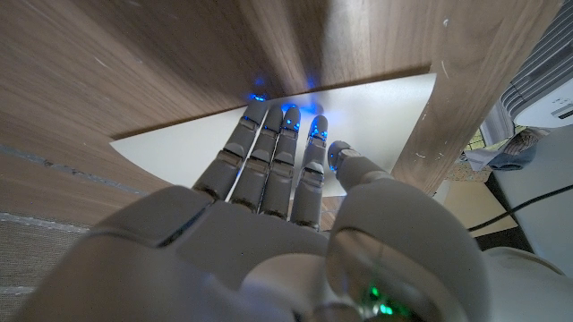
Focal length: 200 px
- What depth would a depth sensor at the camera report for the surface at (440, 163) in centimetres?
- approx. 29.5 centimetres
- Given the file near (376, 112) and the surface at (102, 157), return the one farther from the camera.
- the surface at (102, 157)
- Tell me the depth offset from the surface at (497, 61) to the surface at (450, 107). Answer in centimetres.
- approx. 4.0 centimetres
